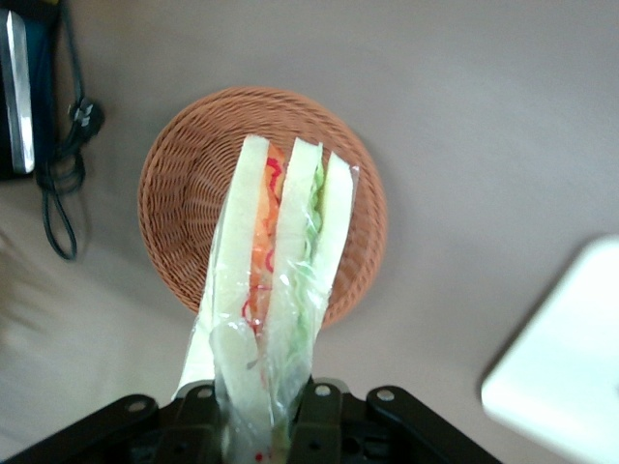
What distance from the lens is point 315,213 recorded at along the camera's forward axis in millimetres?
129

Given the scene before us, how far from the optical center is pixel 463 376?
1.600ft

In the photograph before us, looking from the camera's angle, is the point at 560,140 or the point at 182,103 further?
the point at 182,103

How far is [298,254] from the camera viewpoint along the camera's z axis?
122 millimetres

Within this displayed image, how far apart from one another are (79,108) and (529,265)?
578 millimetres

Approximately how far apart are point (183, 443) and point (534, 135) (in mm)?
446

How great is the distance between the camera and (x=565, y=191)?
0.412 m

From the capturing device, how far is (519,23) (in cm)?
38.0

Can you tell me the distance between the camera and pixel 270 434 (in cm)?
10.5

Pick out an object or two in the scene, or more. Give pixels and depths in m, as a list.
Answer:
- sandwich [277, 280]: 0.119 m

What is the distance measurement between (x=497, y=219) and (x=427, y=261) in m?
0.093

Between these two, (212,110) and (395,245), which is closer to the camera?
(212,110)

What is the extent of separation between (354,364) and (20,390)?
563 mm

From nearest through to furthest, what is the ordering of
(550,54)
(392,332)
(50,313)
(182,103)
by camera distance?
(550,54), (182,103), (392,332), (50,313)

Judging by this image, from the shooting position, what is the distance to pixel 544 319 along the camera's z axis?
0.449 meters

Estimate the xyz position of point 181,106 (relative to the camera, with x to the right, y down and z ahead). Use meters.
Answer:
(-0.161, -0.161, 0.460)

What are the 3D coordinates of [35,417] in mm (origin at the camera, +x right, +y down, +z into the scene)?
(-471, 306, 636)

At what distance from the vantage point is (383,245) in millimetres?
417
